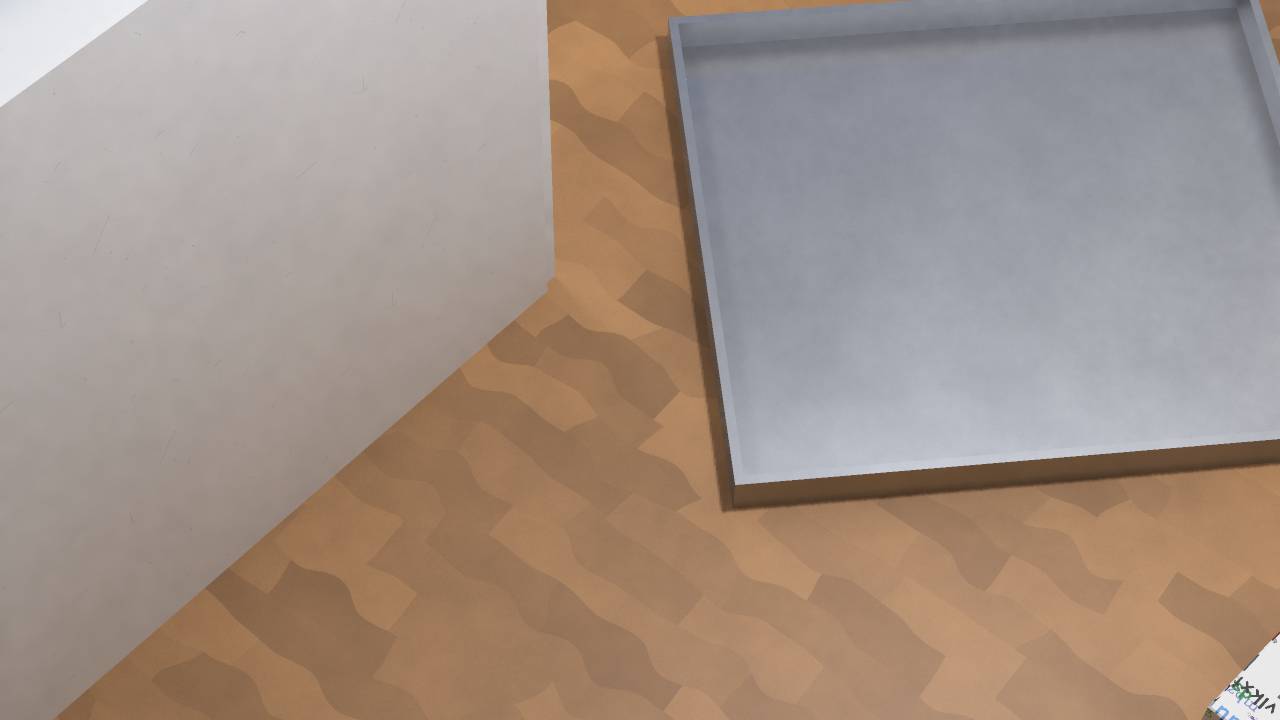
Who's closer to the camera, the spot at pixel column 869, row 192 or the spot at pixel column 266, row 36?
The spot at pixel column 266, row 36 is closer.
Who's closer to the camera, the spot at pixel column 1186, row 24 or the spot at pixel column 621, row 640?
The spot at pixel column 621, row 640 is closer.
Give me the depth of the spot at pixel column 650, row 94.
It's 117.8 centimetres away.
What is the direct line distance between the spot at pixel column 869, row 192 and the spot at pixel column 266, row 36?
~41.3 centimetres
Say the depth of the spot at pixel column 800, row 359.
About 109.1 centimetres from the camera.
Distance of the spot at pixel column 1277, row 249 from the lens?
The depth is 112.8 centimetres.
